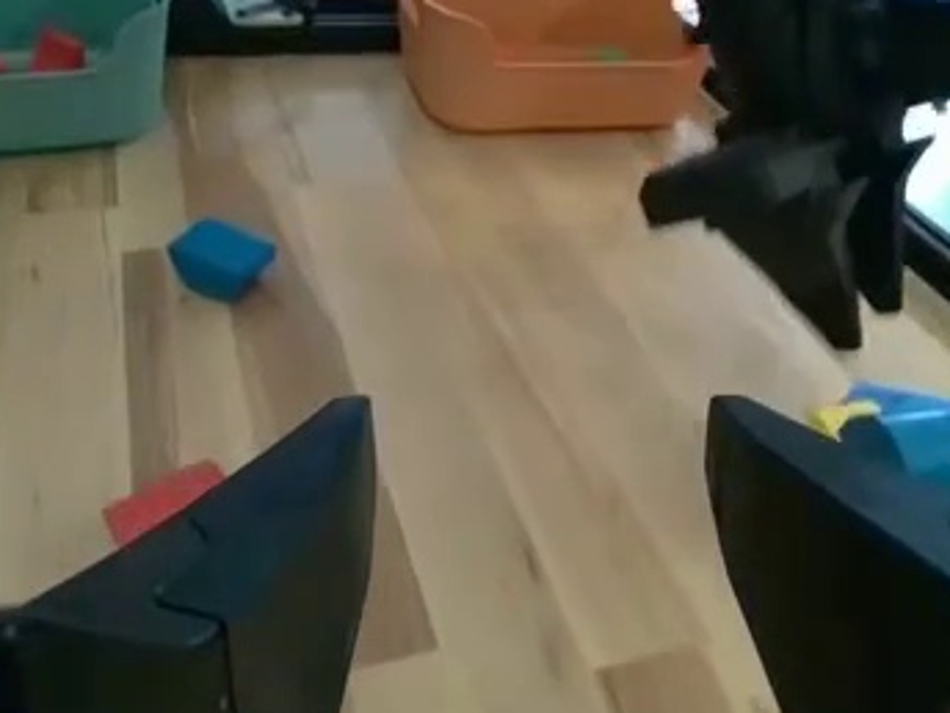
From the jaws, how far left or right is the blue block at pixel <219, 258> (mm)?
119 millimeters to the left
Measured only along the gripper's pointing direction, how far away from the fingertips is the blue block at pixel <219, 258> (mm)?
274 millimeters
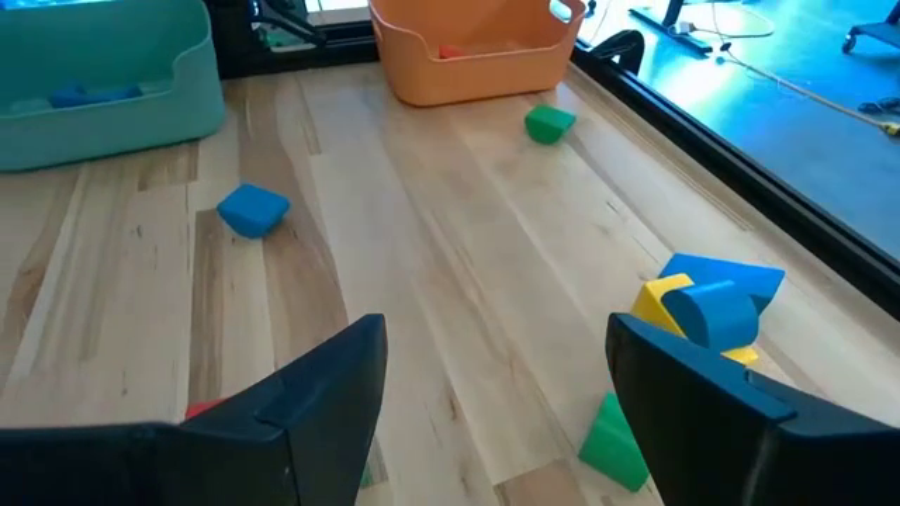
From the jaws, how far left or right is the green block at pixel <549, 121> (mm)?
67 millimeters to the right
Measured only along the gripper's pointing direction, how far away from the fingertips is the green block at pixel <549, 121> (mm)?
317 millimeters
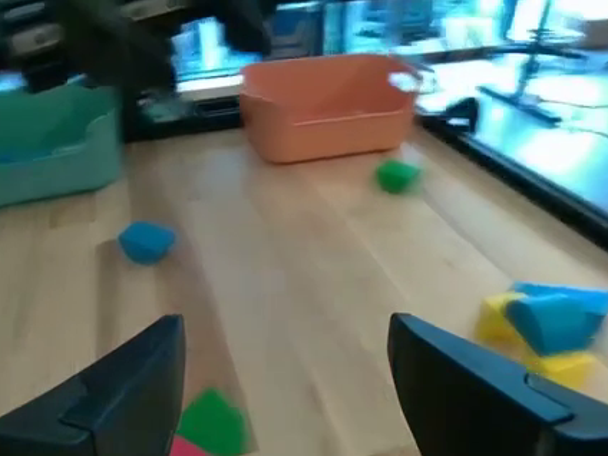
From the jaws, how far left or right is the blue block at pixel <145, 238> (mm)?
95 millimeters to the left
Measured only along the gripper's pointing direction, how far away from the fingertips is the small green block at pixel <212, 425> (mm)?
100 millimeters
